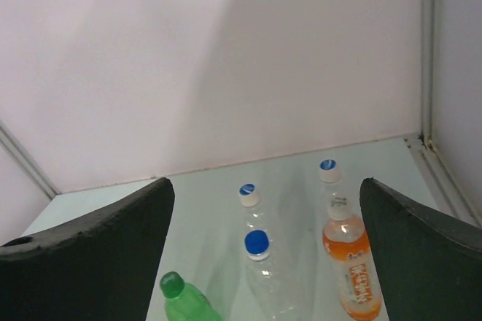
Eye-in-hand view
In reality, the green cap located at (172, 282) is 1.2 inches wide.
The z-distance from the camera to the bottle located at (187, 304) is 17.3 inches.
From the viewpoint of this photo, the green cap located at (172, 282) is 17.0 inches away.
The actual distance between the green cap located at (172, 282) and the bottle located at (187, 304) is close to 1.6 inches.
